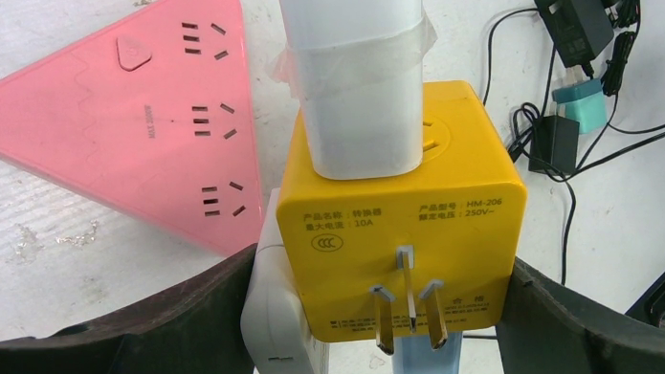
grip width for the teal plug at <579, 98> = 0.044 m.
the yellow cube socket at <444, 209> distance from the white plug at <289, 355> = 0.059 m.
farther target (the teal plug at <579, 98>, the yellow cube socket) = The teal plug.
measured depth of the white plug at <289, 355> = 0.112 m.
